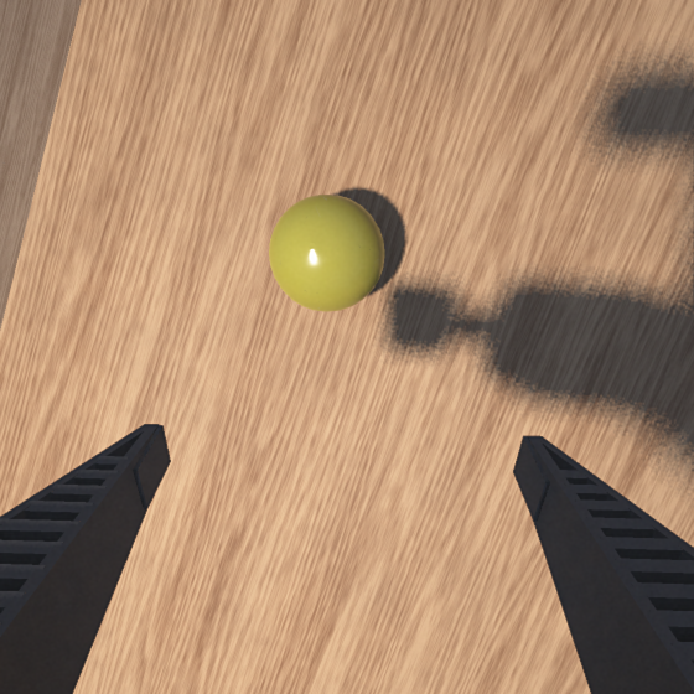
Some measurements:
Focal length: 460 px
What's the spatial distance between the ball @ [326, 253] and pixel [134, 654]? Tell me briefly.

Approximately 0.342 metres.

What's the distance to pixel [161, 368] from the camera position? Tell me briefly.

0.329 metres from the camera.

As seen in the photo, which lies farther from the camera: pixel [324, 526] or the ball @ [326, 253]? Tell me briefly.

Probably pixel [324, 526].

If I'm looking through this camera, how far away is pixel [134, 654]? Tell me briefly.

About 0.350 metres.

Say the depth of pixel [462, 528]. Answer in a sentence.

It's about 0.296 metres away.

Are the camera and pixel [374, 138] less than 0.1 metres apart?

No.

Distance of pixel [228, 502] from the lens? Tell me briefly.

0.326 metres, roughly.

